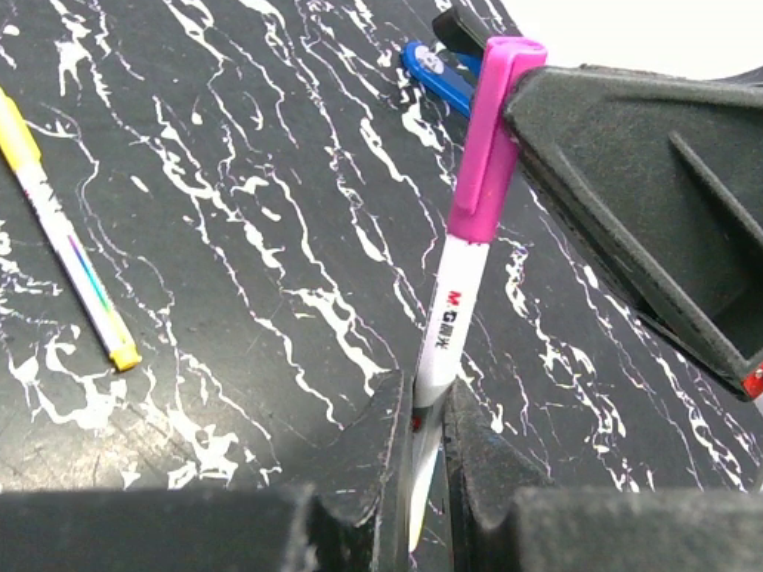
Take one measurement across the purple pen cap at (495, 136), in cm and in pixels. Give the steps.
True size ~ 4.1 cm
Edges: (471, 242), (519, 37)
Size in pixels = sqrt((519 - 471)**2 + (242 - 37)**2) = 211 px
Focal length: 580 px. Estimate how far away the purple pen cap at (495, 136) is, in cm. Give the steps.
Distance = focal length * true size / size in pixels = 580 * 4.1 / 211 = 11.3 cm
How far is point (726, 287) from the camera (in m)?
0.14
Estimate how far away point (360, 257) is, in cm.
35.8
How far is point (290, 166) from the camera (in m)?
0.35
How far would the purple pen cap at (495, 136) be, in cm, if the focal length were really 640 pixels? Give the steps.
Distance = focal length * true size / size in pixels = 640 * 4.1 / 211 = 12.4 cm
